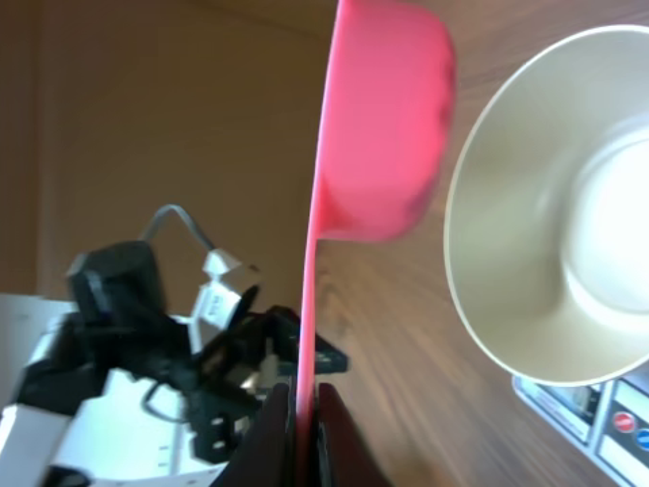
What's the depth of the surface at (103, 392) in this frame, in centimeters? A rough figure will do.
37 centimeters
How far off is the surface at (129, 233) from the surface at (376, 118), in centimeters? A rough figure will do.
97 centimeters
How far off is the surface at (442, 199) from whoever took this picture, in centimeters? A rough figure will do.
50 centimeters
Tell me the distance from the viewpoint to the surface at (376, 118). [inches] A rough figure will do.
4 inches
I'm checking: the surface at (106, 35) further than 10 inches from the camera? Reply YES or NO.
YES
